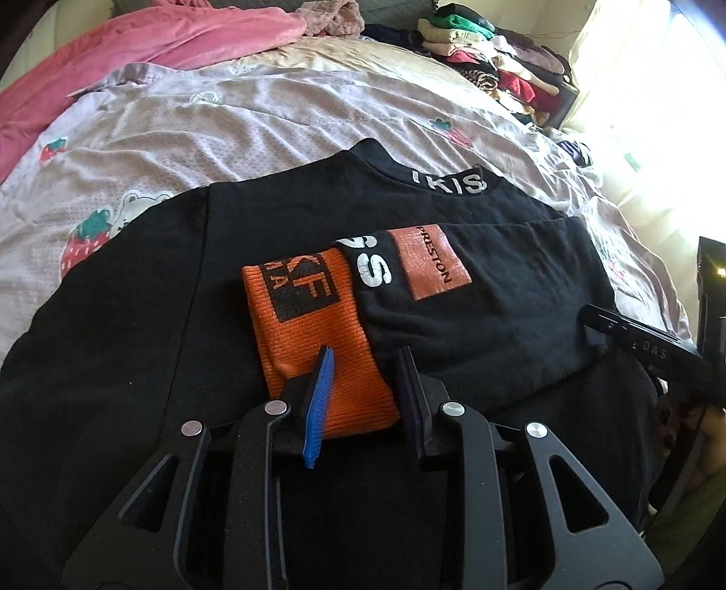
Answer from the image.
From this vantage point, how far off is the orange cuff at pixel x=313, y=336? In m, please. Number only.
0.116

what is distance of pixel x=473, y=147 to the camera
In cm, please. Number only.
31.0

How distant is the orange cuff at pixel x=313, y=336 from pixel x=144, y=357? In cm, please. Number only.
7.6

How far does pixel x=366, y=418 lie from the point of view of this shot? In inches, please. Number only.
4.0

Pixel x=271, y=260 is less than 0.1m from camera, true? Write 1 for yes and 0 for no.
0

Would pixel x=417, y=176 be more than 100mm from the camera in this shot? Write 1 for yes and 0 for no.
1

